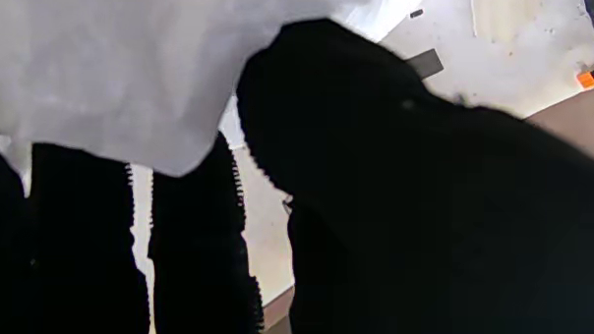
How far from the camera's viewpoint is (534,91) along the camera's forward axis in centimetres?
92.5

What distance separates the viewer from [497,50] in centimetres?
91.8

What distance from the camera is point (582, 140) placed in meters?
0.931

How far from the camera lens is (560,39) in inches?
36.66

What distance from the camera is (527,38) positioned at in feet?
3.034

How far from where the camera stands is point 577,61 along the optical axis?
93.5cm

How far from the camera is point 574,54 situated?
93.4 cm
